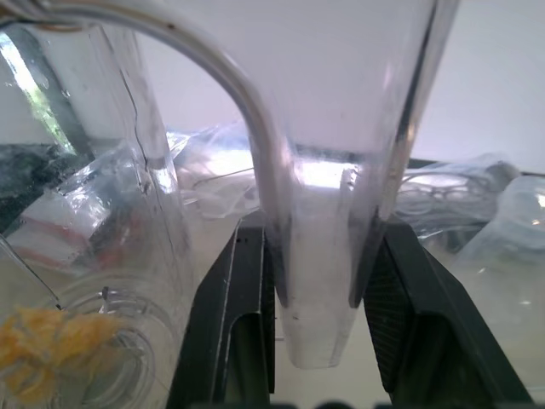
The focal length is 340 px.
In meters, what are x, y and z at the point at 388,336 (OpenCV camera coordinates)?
(0.024, 0.027, 0.067)

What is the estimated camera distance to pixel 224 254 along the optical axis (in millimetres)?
70

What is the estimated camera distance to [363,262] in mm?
74

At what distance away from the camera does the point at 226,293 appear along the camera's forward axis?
0.061m

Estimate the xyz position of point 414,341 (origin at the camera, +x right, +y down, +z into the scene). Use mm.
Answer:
(27, 25, 61)

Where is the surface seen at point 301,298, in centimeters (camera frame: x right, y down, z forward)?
(0.8, 2.3, 8.1)

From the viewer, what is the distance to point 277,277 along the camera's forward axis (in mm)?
76

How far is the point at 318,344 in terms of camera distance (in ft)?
0.332

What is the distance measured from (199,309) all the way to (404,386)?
0.143 ft

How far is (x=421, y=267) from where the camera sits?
65 millimetres

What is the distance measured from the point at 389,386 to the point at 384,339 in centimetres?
1.2

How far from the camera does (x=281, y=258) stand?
0.243ft

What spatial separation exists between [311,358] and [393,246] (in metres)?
0.063

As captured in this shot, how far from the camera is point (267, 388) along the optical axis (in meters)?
0.066

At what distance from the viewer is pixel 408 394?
0.066 metres
